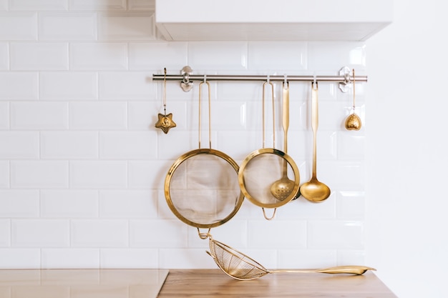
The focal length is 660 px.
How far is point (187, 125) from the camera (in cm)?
170.8
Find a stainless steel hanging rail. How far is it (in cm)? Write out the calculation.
Pixel: (191, 77)
Edges: (152, 77), (365, 77)
Apparent span = 365 - 152 = 213 px
Actual span ~ 54.5 cm
Distance = focal length * actual span / apparent span = 660 * 54.5 / 213 = 168.9 cm
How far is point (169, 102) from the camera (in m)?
1.707
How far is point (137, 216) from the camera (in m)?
1.713
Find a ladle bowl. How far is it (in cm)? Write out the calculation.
Pixel: (315, 190)
Edges: (300, 187), (330, 193)
Apparent span = sqrt((330 - 300)**2 + (193 - 187)**2) = 31 px
Actual span ~ 7.9 cm
Distance = focal length * actual span / apparent span = 660 * 7.9 / 31 = 168.2 cm
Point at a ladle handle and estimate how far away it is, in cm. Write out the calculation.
Pixel: (314, 123)
Edges: (314, 178), (315, 83)
Apparent span = sqrt((315 - 314)**2 + (178 - 83)**2) = 95 px
Actual span ~ 24.4 cm
Distance = focal length * actual span / apparent span = 660 * 24.4 / 95 = 169.5 cm
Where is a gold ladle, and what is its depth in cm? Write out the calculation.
Pixel: (314, 184)
Edges: (314, 83), (314, 201)
Apparent span = 201 - 83 = 118 px
Actual span ~ 30.1 cm
Distance = focal length * actual span / apparent span = 660 * 30.1 / 118 = 168.4 cm
